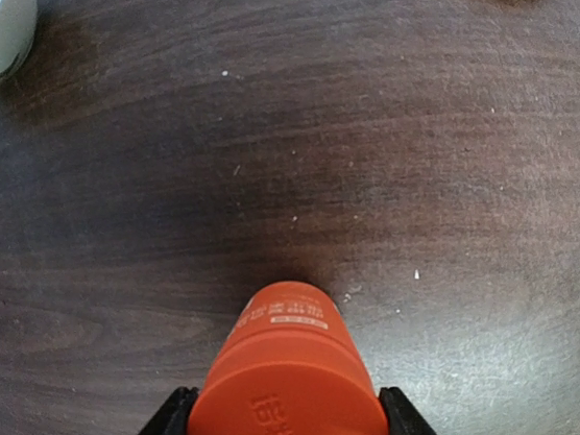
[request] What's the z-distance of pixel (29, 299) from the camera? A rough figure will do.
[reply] 0.19 meters.
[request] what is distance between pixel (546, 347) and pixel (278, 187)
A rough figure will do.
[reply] 0.19 meters.
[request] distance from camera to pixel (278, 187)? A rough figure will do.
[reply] 0.18 meters.
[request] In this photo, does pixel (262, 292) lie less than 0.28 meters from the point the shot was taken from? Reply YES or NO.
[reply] YES.
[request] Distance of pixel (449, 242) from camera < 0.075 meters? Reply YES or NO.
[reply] NO.
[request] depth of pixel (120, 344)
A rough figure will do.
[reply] 0.19 meters.
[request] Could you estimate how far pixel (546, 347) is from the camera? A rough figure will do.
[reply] 0.17 meters.
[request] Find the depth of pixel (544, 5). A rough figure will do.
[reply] 0.17 meters.
